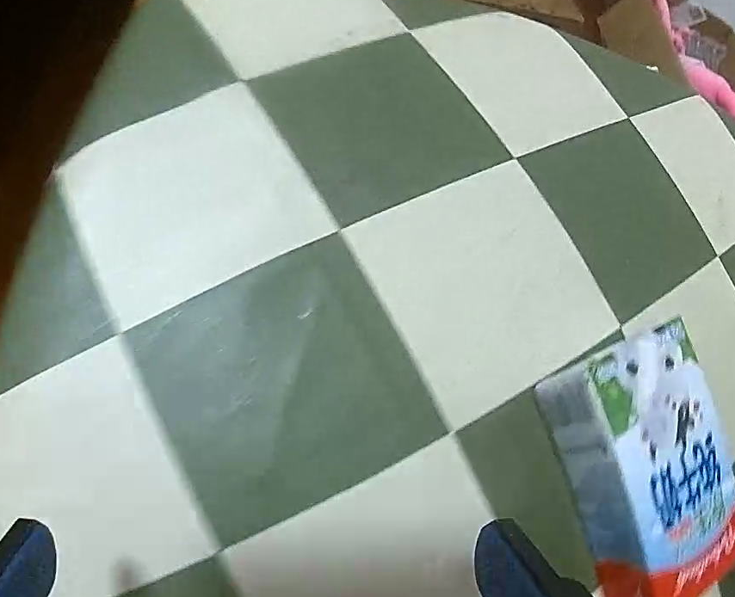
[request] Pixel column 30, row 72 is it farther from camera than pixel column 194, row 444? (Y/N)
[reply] Y
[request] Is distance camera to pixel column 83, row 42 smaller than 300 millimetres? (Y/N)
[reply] N
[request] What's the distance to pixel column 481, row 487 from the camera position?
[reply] Approx. 154 millimetres
